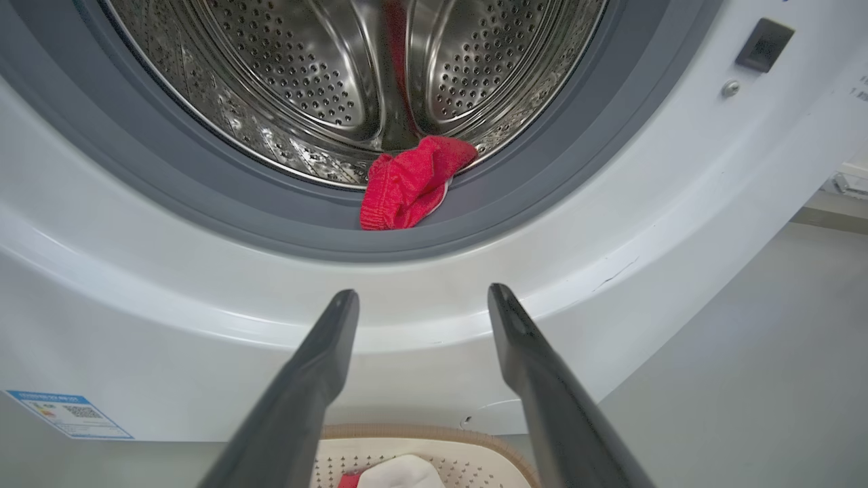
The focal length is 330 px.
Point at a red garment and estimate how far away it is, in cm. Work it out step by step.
Position in the image: (410, 181)
Edge pixels: (370, 229), (442, 136)
Size in the image = sqrt((442 - 370)^2 + (229 - 136)^2) = 118 px
True size: about 7.9 cm
Distance = focal length * true size / size in the image = 330 * 7.9 / 118 = 22.1 cm
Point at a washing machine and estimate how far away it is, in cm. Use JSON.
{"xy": [135, 306], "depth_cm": 19.5}
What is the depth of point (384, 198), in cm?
20.1
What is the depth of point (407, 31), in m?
0.406
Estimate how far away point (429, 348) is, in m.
0.249
